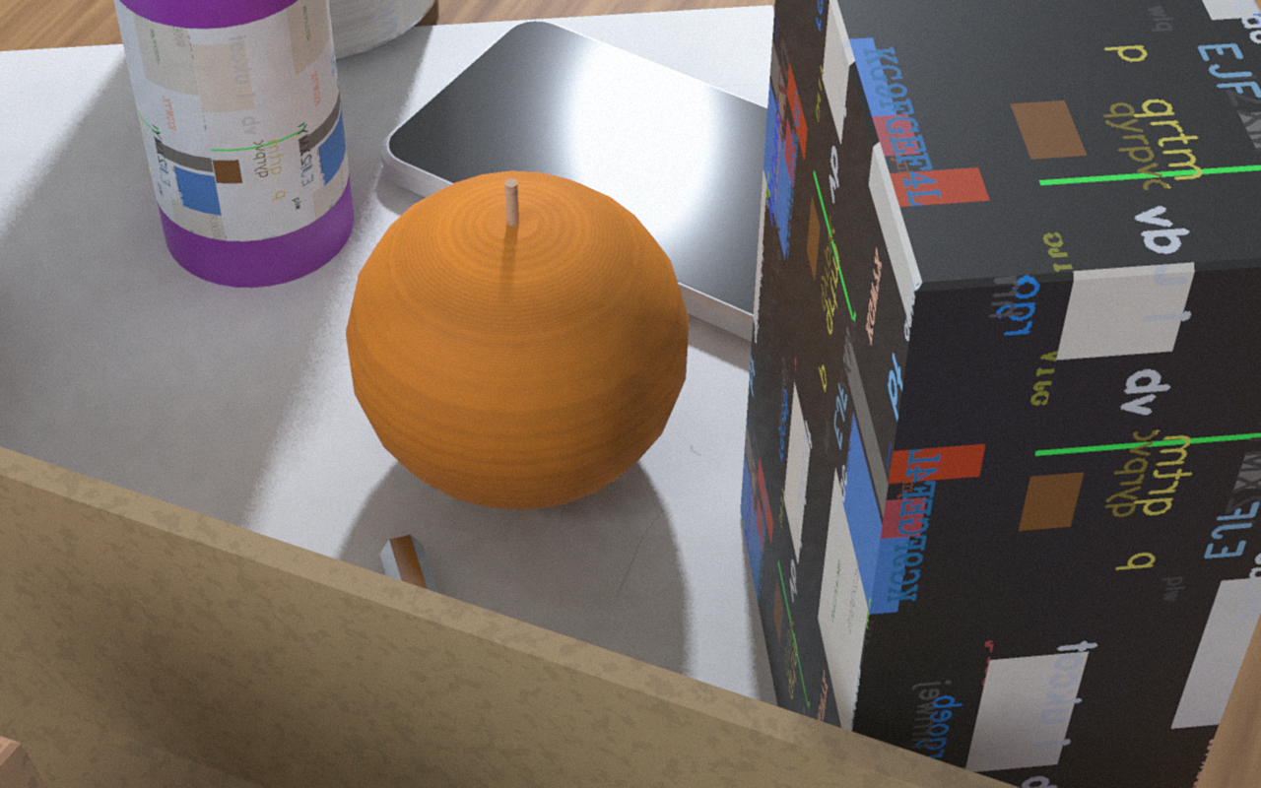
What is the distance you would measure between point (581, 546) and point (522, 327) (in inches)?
2.38

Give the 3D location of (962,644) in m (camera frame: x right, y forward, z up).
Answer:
(0.050, 0.310, -0.038)

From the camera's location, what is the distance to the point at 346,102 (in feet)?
1.76

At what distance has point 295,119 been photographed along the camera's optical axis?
18.06 inches

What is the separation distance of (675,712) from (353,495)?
5.70 inches

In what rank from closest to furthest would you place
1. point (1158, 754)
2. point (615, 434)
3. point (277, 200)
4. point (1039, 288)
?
point (1039, 288) < point (1158, 754) < point (615, 434) < point (277, 200)

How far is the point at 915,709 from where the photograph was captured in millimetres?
321

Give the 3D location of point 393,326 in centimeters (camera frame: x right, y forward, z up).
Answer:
(-4.6, 40.3, 1.3)

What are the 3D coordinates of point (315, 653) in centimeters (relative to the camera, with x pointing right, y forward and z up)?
(-5.3, 34.8, -4.4)

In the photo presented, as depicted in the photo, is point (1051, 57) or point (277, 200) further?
point (277, 200)

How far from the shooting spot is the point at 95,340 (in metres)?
0.48

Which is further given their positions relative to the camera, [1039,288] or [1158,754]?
[1158,754]

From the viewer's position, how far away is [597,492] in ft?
1.46

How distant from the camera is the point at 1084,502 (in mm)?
288

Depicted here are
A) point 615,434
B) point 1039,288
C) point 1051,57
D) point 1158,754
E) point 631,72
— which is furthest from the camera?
point 631,72

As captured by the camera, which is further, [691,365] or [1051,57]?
[691,365]

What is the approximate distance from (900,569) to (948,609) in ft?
0.04

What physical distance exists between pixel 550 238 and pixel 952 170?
14.7 cm

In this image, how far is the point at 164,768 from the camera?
0.39 metres

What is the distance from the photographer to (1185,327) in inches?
10.41

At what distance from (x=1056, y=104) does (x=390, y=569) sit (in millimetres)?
194

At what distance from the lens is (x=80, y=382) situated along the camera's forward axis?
1.529ft

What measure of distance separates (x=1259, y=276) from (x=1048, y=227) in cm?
2.7
